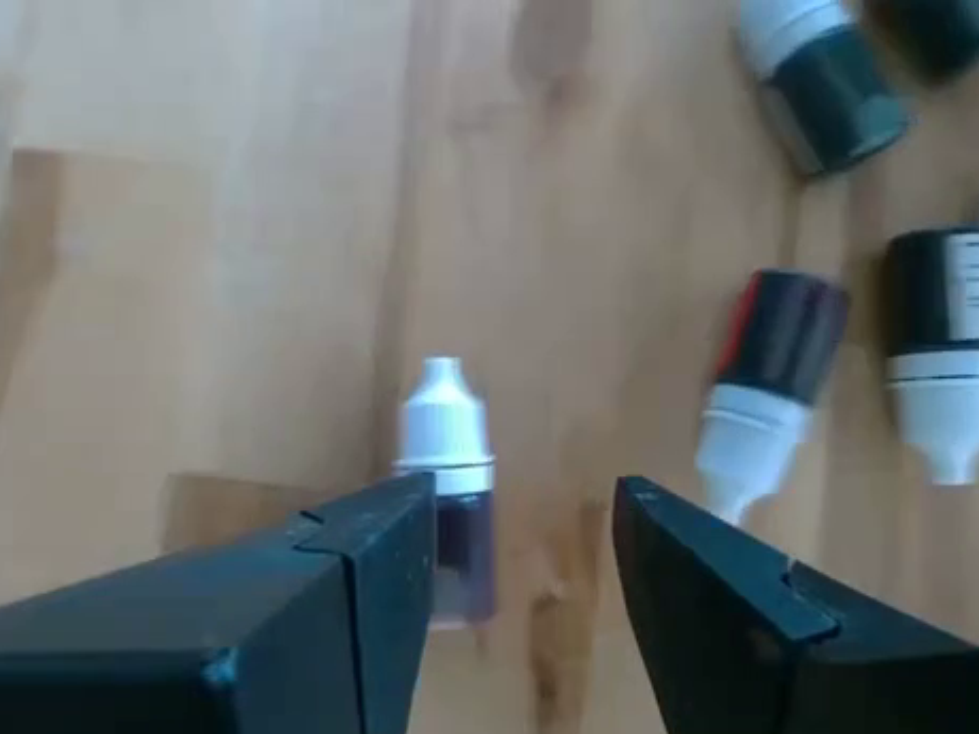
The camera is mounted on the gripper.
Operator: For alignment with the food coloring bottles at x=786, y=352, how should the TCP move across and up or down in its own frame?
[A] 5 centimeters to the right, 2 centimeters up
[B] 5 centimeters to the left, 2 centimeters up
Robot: A
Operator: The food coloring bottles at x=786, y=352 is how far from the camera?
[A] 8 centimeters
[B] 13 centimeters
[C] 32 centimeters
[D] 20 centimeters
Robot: B
